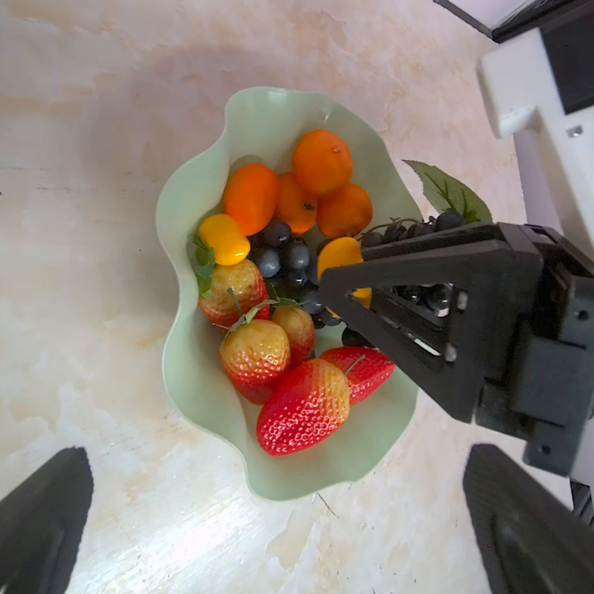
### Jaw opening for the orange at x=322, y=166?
about 3.9 centimetres

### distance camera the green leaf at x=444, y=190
about 27.4 centimetres

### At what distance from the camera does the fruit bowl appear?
about 24.3 centimetres

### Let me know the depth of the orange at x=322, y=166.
about 25.8 centimetres

